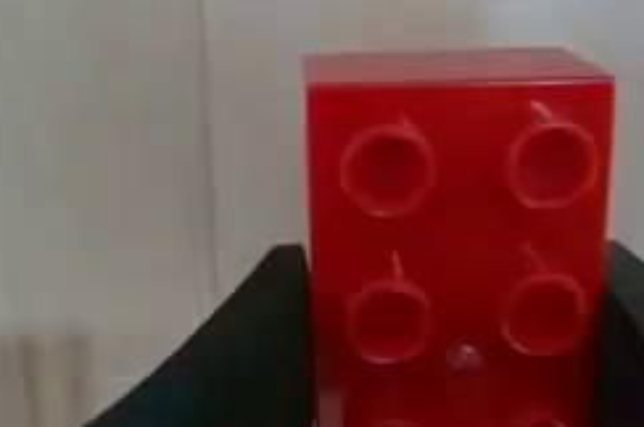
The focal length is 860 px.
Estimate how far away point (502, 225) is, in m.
0.084
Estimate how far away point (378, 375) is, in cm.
8.8
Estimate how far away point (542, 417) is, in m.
0.088
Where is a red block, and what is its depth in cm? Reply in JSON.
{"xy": [457, 135], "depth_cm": 8.2}
